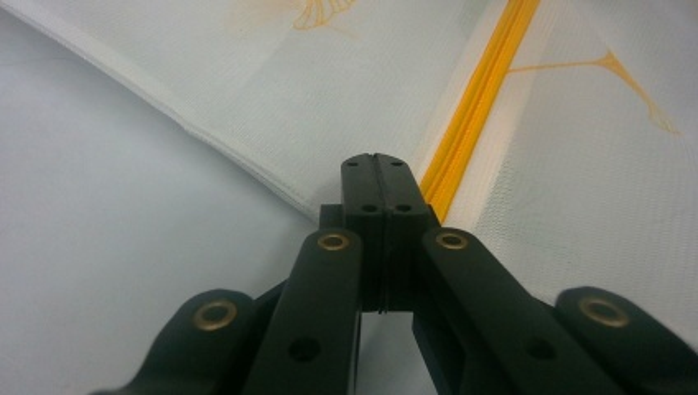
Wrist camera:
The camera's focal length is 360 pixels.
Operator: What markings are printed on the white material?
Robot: It has thin orange line drawings on it.
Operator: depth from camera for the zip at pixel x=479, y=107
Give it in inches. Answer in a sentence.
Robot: The distance from the camera to the zip at pixel x=479, y=107 comes out to 5.0 inches.
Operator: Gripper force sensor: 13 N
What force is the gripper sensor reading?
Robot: The gripper force sensor reads 13 N.
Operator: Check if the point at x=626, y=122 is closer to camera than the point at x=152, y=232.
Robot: No.
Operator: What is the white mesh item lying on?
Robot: The white mesh item is lying on a plain pale grey surface.
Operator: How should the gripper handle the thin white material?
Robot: Gently, without snagging it.
